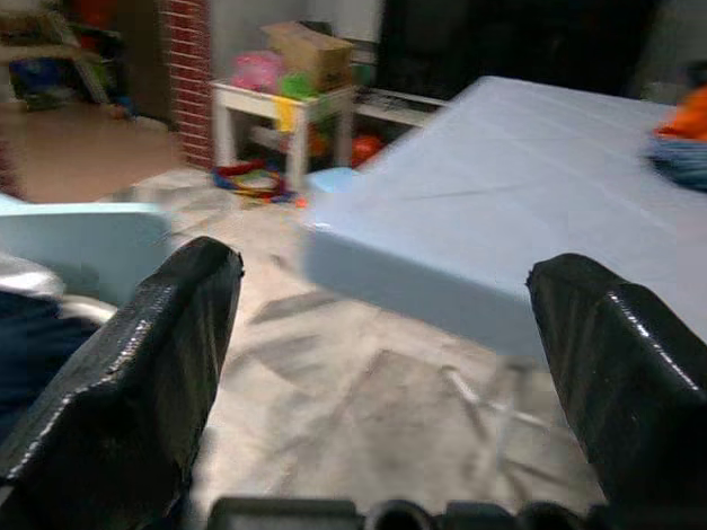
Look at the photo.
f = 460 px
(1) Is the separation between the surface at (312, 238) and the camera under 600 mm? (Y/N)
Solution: Y
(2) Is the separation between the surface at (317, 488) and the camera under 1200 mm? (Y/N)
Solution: Y
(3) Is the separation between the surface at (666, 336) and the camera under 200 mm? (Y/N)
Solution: Y
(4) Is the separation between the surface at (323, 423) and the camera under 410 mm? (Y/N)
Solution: N
